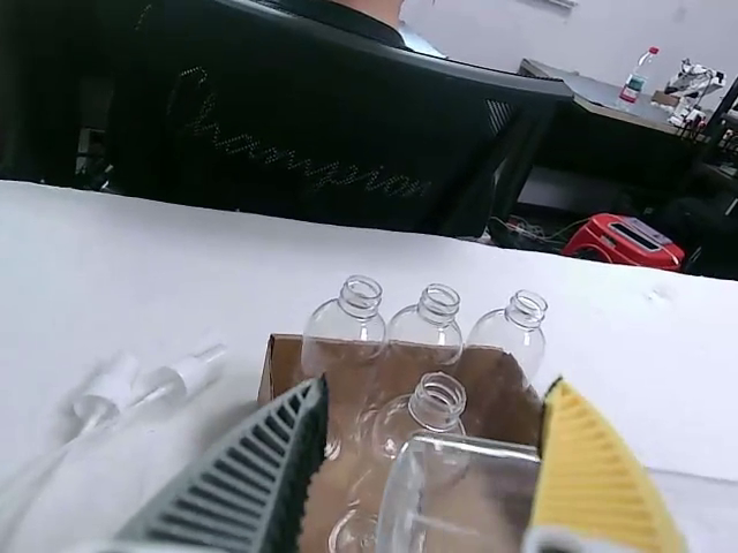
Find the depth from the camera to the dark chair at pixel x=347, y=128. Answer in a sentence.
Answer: From where the picture was taken, the dark chair at pixel x=347, y=128 is about 55.5 centimeters away.
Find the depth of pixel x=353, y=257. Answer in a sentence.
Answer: From where the picture was taken, pixel x=353, y=257 is about 48.2 centimeters away.
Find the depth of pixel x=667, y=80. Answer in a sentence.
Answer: From where the picture was taken, pixel x=667, y=80 is about 226.4 centimeters away.
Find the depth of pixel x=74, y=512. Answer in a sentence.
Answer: From where the picture was taken, pixel x=74, y=512 is about 23.6 centimeters away.
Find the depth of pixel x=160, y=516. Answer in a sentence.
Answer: From where the picture was taken, pixel x=160, y=516 is about 7.9 centimeters away.
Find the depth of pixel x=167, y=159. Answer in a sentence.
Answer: From where the picture was taken, pixel x=167, y=159 is about 59.9 centimeters away.
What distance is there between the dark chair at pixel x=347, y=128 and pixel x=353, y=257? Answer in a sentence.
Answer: From the dark chair at pixel x=347, y=128 to pixel x=353, y=257 it is 15.8 centimeters.
